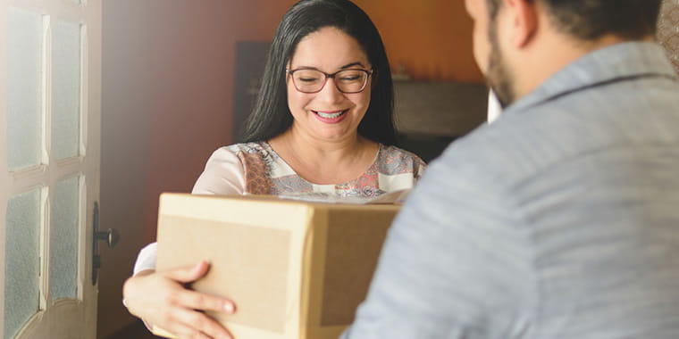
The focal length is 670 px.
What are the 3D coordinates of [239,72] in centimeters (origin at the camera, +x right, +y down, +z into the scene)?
(-60, -58, 405)

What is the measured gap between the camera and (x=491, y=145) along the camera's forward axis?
0.55m

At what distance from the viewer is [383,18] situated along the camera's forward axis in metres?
5.05

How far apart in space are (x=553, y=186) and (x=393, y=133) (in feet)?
3.59

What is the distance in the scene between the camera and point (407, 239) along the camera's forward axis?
56cm

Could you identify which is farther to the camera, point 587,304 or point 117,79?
point 117,79

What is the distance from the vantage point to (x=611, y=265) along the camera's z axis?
0.54 meters

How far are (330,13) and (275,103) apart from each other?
23 cm

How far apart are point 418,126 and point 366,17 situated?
362 centimetres

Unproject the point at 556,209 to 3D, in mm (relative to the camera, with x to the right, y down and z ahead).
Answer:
(168, 31, 521)

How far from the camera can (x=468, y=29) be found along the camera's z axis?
508 centimetres

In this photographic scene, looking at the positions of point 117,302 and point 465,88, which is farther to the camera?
point 465,88

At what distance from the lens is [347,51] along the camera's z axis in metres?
1.41

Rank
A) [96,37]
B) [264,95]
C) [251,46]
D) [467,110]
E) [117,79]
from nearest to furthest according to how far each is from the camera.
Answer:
[264,95] → [96,37] → [117,79] → [251,46] → [467,110]

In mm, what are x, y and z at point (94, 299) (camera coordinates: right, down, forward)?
(-720, 382, 1977)

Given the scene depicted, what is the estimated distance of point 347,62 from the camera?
140 centimetres

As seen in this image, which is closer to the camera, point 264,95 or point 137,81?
point 264,95

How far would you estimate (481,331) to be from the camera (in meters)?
0.55

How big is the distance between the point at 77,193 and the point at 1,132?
0.60 m

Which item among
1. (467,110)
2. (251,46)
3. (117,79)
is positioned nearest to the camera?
(117,79)

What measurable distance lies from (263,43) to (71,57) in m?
2.49

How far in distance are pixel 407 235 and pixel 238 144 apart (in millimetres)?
942

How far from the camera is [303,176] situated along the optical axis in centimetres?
143
